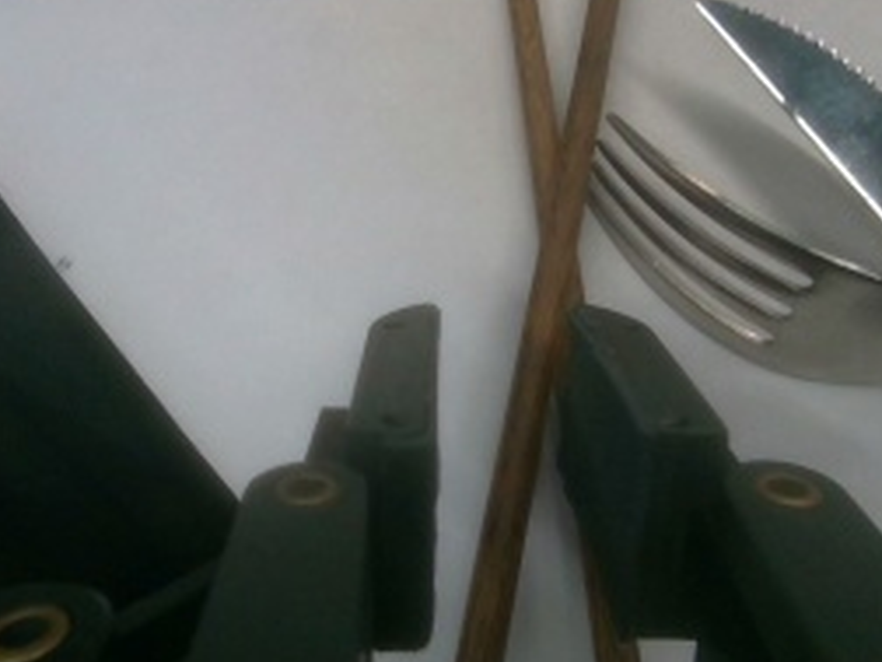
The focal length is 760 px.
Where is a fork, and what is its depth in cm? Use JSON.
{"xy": [813, 316], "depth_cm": 12.3}
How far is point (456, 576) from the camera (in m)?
0.122
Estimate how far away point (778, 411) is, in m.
0.122
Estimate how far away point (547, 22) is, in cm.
15.2
